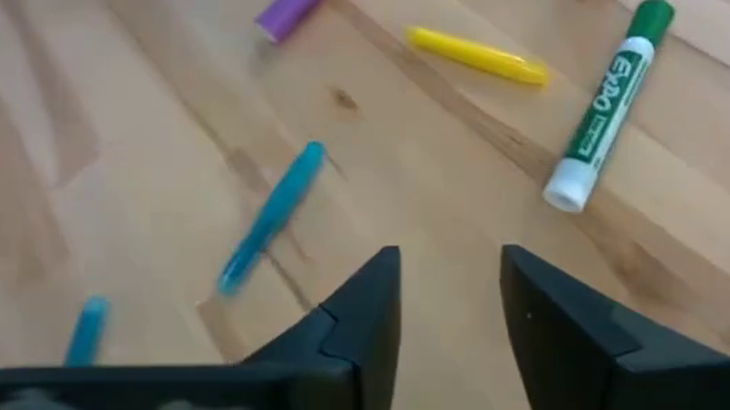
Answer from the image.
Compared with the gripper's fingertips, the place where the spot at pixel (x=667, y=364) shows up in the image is lower.
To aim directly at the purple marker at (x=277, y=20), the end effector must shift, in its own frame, up.
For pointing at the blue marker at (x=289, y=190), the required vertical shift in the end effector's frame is down.
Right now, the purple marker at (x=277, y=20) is 0.227m from the gripper tips.
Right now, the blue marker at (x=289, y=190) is 0.148m from the gripper tips.
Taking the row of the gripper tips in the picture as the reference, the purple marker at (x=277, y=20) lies above it.
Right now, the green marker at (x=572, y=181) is 0.107m from the gripper tips.
